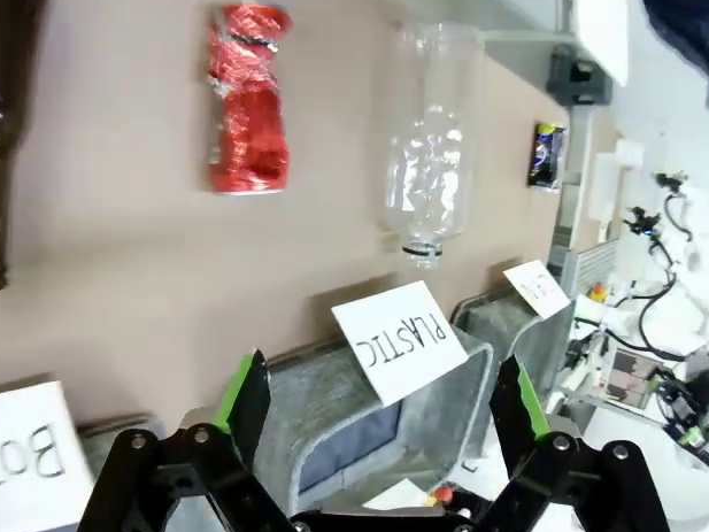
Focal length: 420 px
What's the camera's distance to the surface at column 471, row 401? I'd say 19.5 inches.
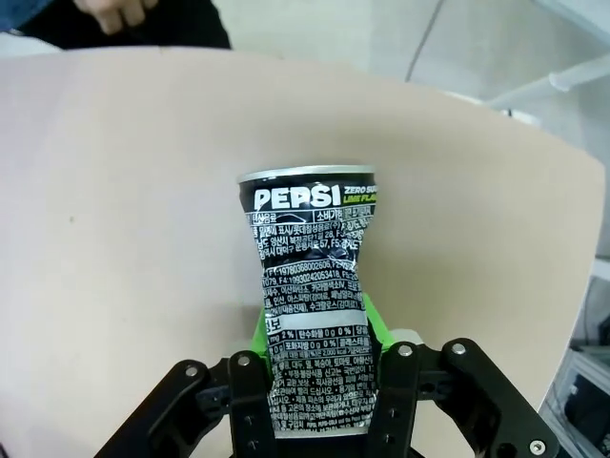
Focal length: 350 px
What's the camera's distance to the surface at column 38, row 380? I'd say 7.1 inches.
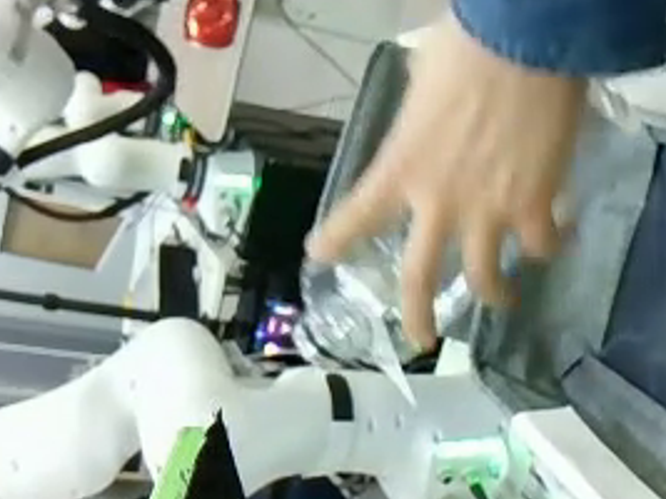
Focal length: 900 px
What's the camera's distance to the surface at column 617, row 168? I'd say 23.9 inches.
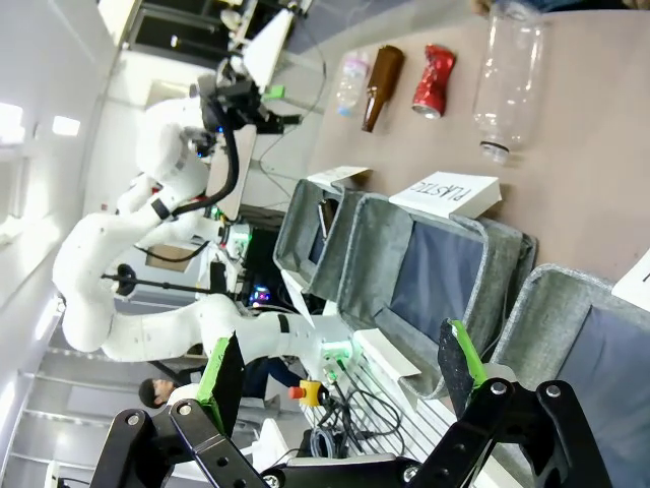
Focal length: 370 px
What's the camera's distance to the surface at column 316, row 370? I'd say 39.1 inches.
